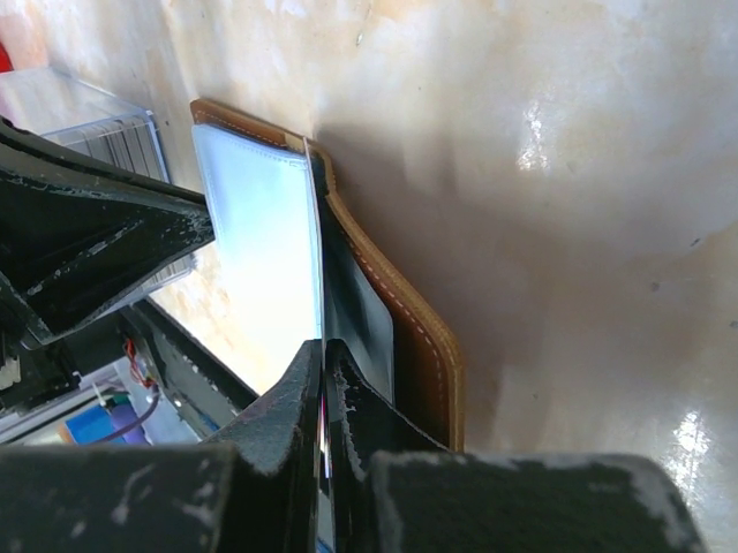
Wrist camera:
Between point (x=456, y=230) and point (x=618, y=459), which is further from where the shot was taken? Answer: Point (x=456, y=230).
Tell me the depth offset from point (x=432, y=73) to point (x=258, y=240). Answer: 3.0 inches.
what depth is point (x=535, y=335) at Answer: 4.4 inches.
What's the camera's distance to point (x=626, y=421)? Answer: 4.1 inches.
From the camera, how far is point (x=235, y=386)? Answer: 12.9 inches.
